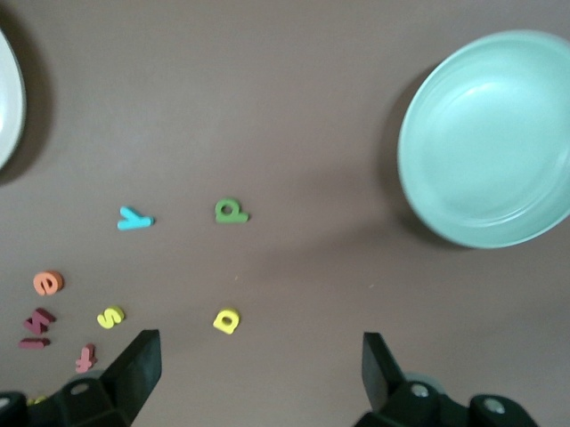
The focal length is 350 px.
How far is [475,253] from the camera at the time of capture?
1.215ft

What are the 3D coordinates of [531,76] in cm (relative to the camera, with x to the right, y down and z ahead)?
(23.4, -13.2, 32.7)

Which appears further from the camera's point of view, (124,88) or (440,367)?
(440,367)

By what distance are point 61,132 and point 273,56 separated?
221mm

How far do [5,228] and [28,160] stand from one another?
7.8cm

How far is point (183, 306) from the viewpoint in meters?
0.38

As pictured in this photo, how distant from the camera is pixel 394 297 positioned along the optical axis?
0.38 metres

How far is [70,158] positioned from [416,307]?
0.40 metres

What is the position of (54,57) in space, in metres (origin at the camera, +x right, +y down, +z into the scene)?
(-0.220, -0.149, 0.323)

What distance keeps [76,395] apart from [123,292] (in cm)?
29.7

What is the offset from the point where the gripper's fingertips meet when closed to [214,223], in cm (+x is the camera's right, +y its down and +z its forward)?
(-6.5, -5.1, 19.6)

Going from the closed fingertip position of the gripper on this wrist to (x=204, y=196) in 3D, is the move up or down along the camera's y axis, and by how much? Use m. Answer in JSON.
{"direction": "up", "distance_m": 0.079}

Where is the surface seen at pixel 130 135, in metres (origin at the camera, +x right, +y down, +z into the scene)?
(-0.155, -0.078, 0.339)

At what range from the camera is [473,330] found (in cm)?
38.9

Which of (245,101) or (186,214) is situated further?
(186,214)

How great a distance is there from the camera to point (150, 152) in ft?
1.12

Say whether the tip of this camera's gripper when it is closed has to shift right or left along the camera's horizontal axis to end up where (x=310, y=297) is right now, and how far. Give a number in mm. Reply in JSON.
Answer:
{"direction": "right", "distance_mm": 36}

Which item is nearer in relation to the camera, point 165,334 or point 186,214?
point 186,214

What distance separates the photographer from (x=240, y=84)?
33.1 cm

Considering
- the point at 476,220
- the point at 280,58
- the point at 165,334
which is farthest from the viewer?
the point at 165,334

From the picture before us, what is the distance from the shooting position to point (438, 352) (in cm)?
39.4

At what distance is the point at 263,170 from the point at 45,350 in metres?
0.32

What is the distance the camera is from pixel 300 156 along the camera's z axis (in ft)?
1.14

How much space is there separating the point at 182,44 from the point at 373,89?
0.615ft

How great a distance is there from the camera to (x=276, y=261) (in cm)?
36.9

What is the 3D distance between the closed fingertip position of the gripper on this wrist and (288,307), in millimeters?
221

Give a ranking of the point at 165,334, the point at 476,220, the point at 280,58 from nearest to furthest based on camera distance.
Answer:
the point at 280,58
the point at 476,220
the point at 165,334
